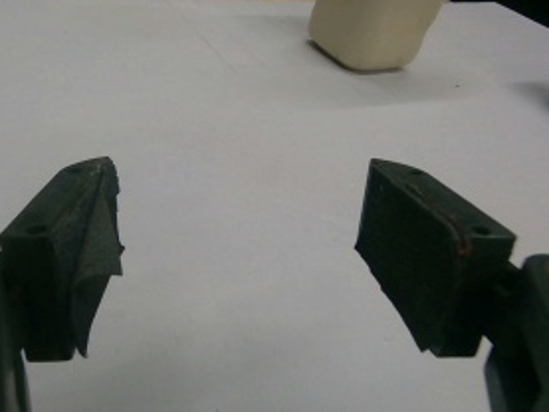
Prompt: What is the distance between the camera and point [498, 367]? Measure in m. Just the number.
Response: 0.079

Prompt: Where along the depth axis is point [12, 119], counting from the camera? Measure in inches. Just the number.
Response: 8.5

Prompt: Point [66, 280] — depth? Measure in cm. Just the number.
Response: 7.5

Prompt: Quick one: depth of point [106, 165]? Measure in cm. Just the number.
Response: 10.0

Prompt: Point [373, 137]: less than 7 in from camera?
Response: no

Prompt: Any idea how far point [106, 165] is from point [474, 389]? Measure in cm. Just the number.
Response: 15.8

